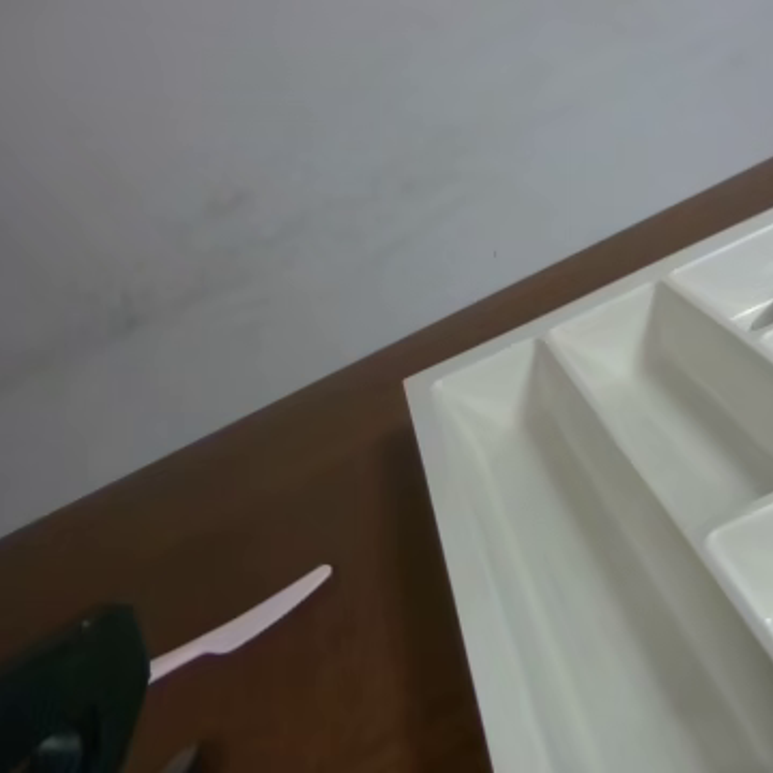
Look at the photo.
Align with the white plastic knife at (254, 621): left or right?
For the white plastic knife at (254, 621), it's left.
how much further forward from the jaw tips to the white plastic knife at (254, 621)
The white plastic knife at (254, 621): 222 millimeters.
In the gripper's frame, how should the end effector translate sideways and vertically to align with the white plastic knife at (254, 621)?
Move 126 millimeters left and 217 millimeters down.
